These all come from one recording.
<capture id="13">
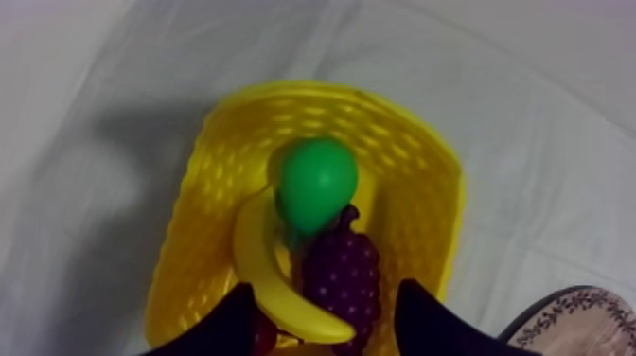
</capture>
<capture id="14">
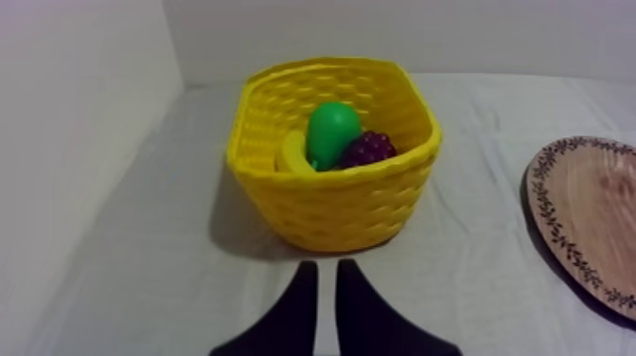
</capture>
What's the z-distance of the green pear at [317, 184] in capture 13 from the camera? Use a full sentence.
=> The depth at the green pear at [317, 184] in capture 13 is 27.3cm.
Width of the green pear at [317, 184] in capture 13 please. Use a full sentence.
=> Measured across, the green pear at [317, 184] in capture 13 comes to 6.1cm.
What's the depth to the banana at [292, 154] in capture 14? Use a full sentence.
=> The camera sees the banana at [292, 154] in capture 14 at a depth of 39.9cm.
